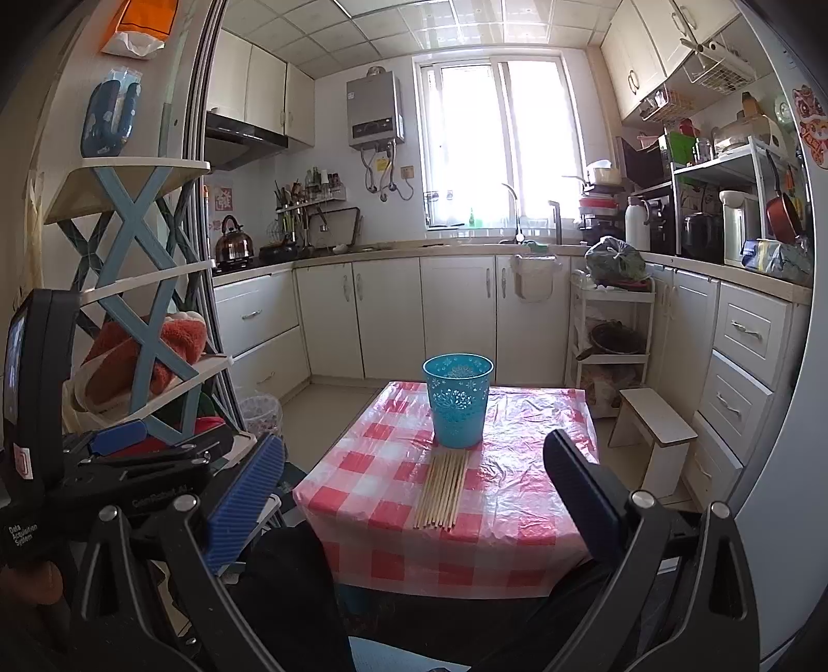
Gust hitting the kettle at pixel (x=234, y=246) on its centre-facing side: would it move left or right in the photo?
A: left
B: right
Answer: A: left
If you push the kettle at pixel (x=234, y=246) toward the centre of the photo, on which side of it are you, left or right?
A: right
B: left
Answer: B: left
